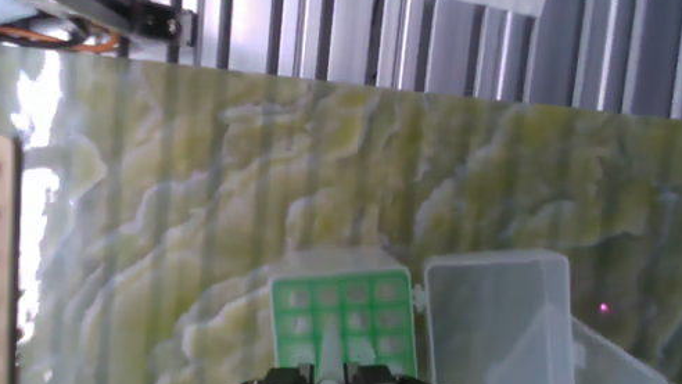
Prompt: Estimate depth: pixel (467, 207).
Response: 510 mm.

Prompt: Estimate depth: pixel (453, 82).
Response: 504 mm.

Prompt: Estimate depth: pixel (65, 214).
Response: 515 mm.

Prompt: Estimate depth: pixel (269, 189).
Response: 511 mm.

Prompt: Estimate depth: pixel (282, 90).
Response: 504 mm.

Prompt: Estimate depth: pixel (492, 3).
Response: 499 mm.

Prompt: i need the depth for pixel (447, 79)
Response: 504 mm.

Prompt: how far pixel (492, 3) from pixel (269, 189)
Response: 231 mm.

